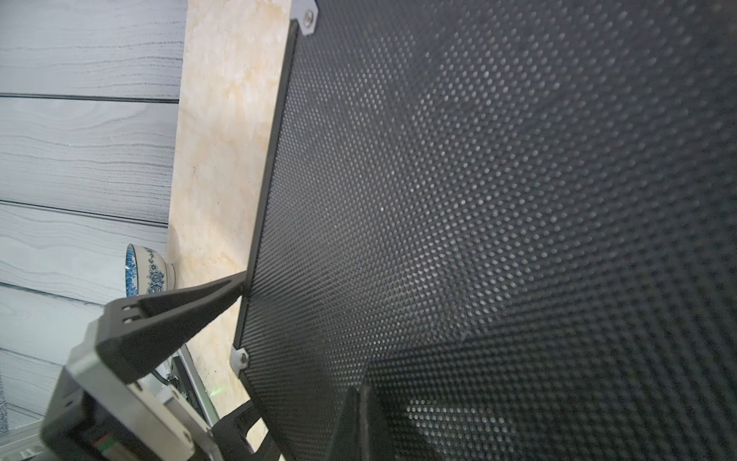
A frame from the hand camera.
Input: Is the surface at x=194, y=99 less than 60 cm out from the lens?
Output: Yep
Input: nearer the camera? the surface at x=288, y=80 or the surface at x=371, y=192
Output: The surface at x=371, y=192
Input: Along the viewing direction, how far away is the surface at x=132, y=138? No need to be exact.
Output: Around 44 cm
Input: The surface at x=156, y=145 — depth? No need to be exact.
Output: Around 46 cm
